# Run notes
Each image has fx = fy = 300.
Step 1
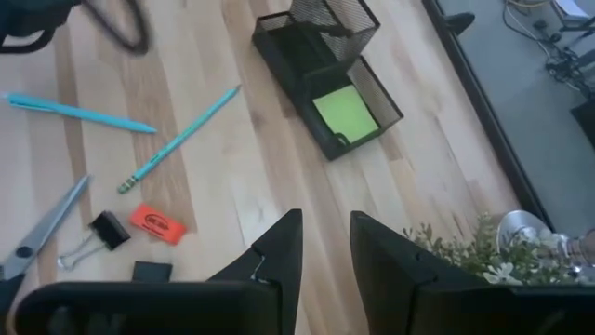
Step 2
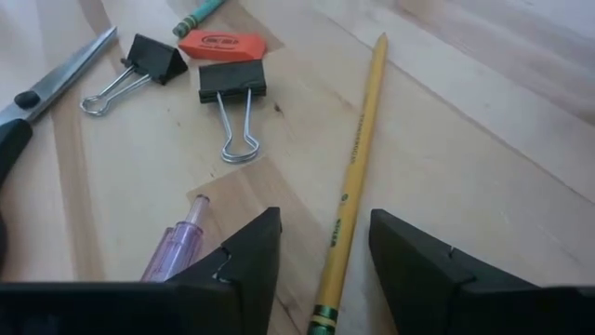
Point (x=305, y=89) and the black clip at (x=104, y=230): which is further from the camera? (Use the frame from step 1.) That's point (x=305, y=89).
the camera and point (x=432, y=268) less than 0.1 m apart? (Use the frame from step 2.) yes
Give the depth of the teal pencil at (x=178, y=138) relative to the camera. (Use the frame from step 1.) Approximately 0.332 m.
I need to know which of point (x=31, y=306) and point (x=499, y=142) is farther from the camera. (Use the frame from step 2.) Point (x=499, y=142) is the more distant one.
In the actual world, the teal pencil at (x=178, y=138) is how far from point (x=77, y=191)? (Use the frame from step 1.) 0.107 m or so.
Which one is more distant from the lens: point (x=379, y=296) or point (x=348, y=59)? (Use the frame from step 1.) It would be point (x=348, y=59).
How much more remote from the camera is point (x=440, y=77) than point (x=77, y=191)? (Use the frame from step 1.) Around 0.245 m, I think.
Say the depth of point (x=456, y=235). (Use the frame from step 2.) Somewhere near 0.099 m.
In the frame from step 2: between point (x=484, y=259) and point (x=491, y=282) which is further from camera Point (x=484, y=259) is farther.
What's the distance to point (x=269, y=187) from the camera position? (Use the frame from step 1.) 0.352 m or so.
